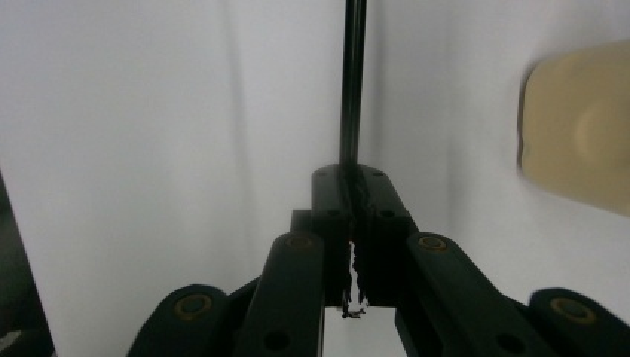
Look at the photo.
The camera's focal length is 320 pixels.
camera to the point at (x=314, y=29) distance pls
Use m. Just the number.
0.183
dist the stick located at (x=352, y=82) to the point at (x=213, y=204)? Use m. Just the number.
0.136
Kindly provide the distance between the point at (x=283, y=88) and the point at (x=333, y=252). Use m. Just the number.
0.133
